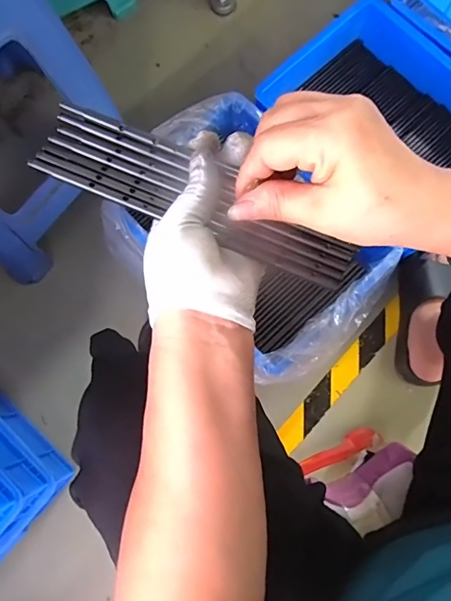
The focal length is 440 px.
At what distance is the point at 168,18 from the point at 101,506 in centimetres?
94.8

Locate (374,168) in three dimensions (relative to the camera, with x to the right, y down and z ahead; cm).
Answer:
(7.7, -6.8, 22.4)

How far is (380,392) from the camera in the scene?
0.77 meters

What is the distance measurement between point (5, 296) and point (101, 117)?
597mm

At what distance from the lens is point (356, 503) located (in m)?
0.50

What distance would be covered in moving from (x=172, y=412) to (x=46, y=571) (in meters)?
0.76

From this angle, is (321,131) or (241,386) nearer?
(321,131)

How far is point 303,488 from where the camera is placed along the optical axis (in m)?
0.39

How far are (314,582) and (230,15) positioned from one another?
102.6cm

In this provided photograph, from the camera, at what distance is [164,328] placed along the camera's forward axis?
25.9cm

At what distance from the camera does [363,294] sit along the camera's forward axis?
69.3cm

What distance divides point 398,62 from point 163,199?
795 millimetres

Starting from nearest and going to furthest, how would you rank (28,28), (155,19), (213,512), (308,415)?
(213,512) < (28,28) < (308,415) < (155,19)

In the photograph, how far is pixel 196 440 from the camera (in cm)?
25.2

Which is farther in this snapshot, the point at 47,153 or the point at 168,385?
the point at 47,153

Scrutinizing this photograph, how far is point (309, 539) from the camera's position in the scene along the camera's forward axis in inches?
14.05

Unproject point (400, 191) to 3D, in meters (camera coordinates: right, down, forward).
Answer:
(0.091, -0.057, 0.227)

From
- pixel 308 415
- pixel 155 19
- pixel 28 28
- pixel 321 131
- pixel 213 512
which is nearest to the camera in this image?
pixel 321 131

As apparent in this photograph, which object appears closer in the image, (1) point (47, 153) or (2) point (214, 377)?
(2) point (214, 377)

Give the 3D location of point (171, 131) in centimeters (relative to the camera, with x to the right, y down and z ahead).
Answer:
(-9.1, -28.6, 73.5)

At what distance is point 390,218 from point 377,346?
594 mm

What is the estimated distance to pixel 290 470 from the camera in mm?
391

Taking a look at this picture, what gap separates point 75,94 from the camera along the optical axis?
0.61 metres
